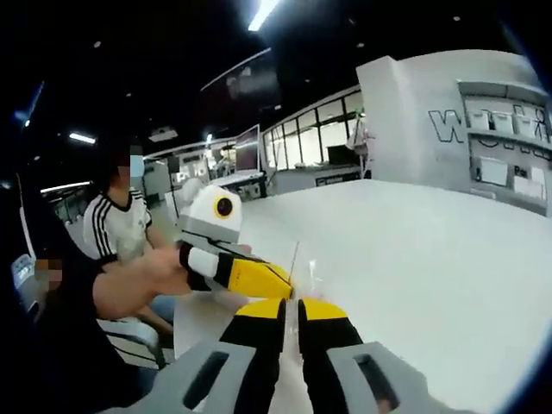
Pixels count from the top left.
The spot at (431, 222) and the spot at (344, 178): distance?
a. 12.0 ft
b. 8.4 ft
b. 8.4 ft
How far is the spot at (153, 148) away from the spot at (377, 72)?
a. 40.9 ft
b. 8.6 ft
c. 3.9 ft
d. 18.7 ft
d. 18.7 ft
Using depth, how far is the spot at (293, 200) from the spot at (387, 118)?
a. 4.4 ft
b. 7.7 ft
b. 7.7 ft
Quick one: depth of the spot at (377, 72)?
a. 22.5 ft
b. 9.5 ft
c. 6.2 ft
d. 14.6 ft
c. 6.2 ft
What's the distance from my viewpoint to the spot at (387, 118)?
a. 10.6 ft
b. 16.3 ft
c. 6.8 ft
c. 6.8 ft
